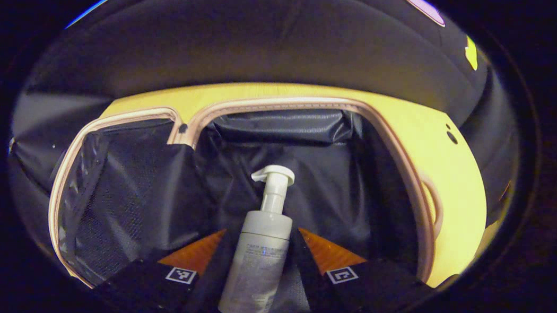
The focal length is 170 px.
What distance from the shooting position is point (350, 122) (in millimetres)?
215

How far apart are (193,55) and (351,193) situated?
33.8 cm

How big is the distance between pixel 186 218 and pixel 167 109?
0.527 feet

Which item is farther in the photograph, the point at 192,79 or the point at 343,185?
the point at 192,79

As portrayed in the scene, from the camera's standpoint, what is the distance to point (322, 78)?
309mm

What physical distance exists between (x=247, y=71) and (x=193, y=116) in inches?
6.59

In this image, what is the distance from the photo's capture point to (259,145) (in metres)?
0.226

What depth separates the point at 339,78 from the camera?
1.000 ft

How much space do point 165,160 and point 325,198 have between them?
178mm

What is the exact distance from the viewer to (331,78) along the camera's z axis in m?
0.307

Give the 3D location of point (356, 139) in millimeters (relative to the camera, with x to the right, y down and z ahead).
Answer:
(107, -27, 218)

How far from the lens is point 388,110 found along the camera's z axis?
33.1cm

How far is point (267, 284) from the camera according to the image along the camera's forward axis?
95 millimetres

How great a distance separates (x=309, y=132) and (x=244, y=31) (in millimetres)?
198

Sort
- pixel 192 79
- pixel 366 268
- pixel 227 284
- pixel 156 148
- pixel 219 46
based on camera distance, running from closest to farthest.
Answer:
pixel 366 268
pixel 227 284
pixel 156 148
pixel 219 46
pixel 192 79

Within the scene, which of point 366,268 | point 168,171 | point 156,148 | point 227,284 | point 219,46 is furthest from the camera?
point 219,46

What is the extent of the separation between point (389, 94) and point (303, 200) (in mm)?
386

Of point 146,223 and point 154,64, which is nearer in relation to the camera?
point 146,223

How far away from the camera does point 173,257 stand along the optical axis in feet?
0.260

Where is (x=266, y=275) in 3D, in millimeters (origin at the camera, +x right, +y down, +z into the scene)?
(-7, 101, 100)

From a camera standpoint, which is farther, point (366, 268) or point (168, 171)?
point (168, 171)

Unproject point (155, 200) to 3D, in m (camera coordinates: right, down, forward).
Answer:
(-0.102, 0.043, 0.112)

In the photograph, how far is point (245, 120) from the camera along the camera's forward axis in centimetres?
21.0
